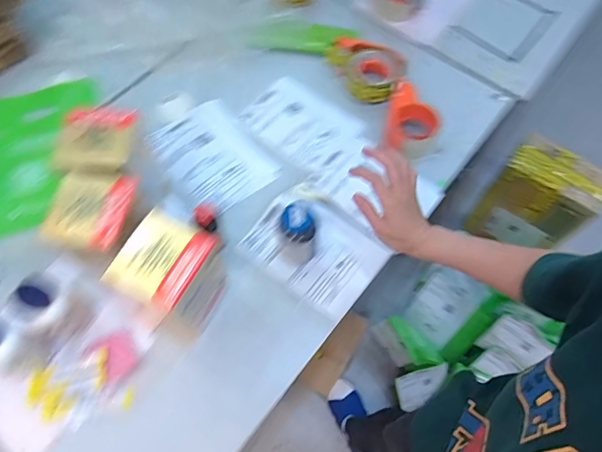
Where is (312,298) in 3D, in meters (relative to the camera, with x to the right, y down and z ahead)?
(0.019, 0.113, 0.668)

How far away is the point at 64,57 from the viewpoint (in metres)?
0.822

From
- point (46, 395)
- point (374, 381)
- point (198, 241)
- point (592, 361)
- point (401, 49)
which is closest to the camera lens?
point (592, 361)

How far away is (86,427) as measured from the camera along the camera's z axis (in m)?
0.594

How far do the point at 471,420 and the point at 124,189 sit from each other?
0.480m

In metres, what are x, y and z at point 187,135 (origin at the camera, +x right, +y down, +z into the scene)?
(-0.209, -0.167, 0.798)

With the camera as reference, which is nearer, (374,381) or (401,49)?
(401,49)

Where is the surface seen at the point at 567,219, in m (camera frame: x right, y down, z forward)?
(0.712, -0.017, 1.115)

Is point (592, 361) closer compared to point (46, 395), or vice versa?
point (592, 361)

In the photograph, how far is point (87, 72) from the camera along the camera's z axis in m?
0.813

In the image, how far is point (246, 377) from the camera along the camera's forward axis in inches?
25.29

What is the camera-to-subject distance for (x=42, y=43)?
0.841 meters

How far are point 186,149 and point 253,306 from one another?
0.318 metres

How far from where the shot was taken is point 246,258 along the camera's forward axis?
69.4 cm

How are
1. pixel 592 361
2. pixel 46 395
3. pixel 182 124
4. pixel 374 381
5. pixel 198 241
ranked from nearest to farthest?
pixel 592 361 → pixel 198 241 → pixel 46 395 → pixel 182 124 → pixel 374 381

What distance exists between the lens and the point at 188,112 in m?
0.820

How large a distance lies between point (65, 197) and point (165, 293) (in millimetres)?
187

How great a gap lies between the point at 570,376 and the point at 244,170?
601mm

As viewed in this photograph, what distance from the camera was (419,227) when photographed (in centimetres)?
54.1

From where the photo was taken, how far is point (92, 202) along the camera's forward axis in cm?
54.6

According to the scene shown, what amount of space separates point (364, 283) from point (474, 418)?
28.6 cm

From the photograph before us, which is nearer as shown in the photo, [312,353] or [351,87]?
[312,353]

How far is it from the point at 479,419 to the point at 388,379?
934 mm
